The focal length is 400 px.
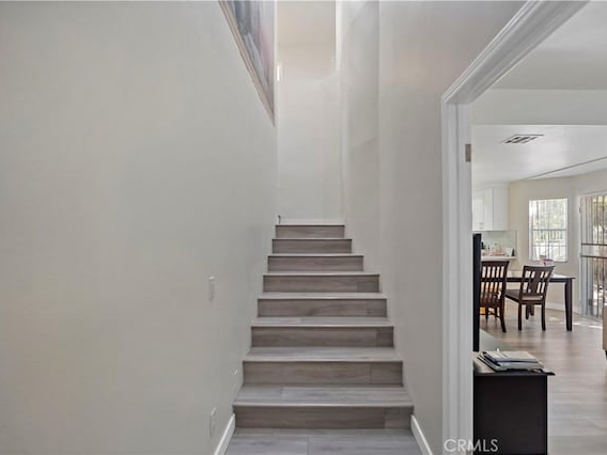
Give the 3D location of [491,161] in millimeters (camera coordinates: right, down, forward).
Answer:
(2824, -988, 5885)

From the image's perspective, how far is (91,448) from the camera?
1027 mm

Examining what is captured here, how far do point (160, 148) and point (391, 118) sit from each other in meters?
2.22

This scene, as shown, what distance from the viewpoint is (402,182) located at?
280 centimetres

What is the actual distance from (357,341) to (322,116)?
412 cm

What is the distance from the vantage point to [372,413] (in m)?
2.52

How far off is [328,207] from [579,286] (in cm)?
464

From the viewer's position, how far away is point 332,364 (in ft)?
9.29

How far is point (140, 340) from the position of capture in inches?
50.3

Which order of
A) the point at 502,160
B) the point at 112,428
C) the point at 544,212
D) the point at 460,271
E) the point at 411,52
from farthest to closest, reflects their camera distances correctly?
the point at 544,212, the point at 502,160, the point at 411,52, the point at 460,271, the point at 112,428

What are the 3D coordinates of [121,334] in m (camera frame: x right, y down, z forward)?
(-0.52, 0.31, 1.16)

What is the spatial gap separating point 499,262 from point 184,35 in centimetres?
505

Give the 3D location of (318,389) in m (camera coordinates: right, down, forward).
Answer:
(0.11, 1.13, 2.76)

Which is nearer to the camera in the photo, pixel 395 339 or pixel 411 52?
pixel 411 52

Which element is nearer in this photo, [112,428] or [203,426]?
[112,428]

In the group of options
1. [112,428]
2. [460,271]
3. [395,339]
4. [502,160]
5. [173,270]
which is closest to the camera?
[112,428]

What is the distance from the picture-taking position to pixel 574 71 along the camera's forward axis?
3092 mm

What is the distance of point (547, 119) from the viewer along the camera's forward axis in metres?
3.72

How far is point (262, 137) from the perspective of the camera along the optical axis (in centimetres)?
387

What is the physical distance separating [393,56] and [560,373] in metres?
3.30

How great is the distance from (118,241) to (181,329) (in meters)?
0.61

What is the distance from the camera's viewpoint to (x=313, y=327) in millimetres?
3139

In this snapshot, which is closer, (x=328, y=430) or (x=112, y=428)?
(x=112, y=428)
